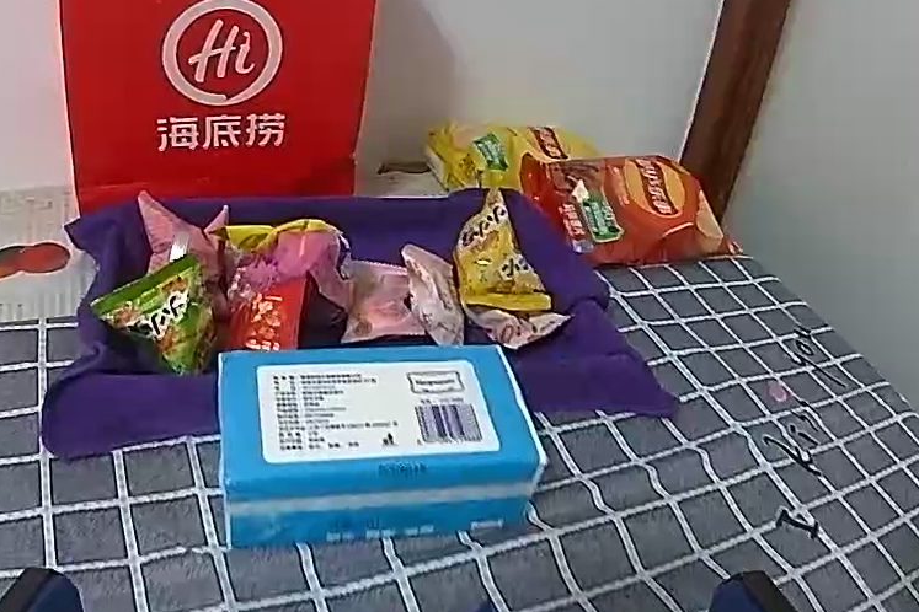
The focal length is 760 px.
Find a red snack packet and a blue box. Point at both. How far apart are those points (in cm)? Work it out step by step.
Red snack packet: pixel (261, 320), depth ~ 42.6 cm
Blue box: pixel (357, 441), depth ~ 35.5 cm
Gap across the image ~ 8.5 cm
Depth gap = 42.6 - 35.5 = 7.1 cm
Distance = sqrt(gap across the image**2 + depth gap**2) = sqrt(8.5**2 + 7.1**2) = 11.1 cm
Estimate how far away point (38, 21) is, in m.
0.531
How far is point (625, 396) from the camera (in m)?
0.477
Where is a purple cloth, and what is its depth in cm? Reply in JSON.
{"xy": [103, 402], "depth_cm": 39.3}
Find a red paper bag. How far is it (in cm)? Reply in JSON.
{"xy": [213, 3], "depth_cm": 46.4}
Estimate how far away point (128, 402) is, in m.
0.397
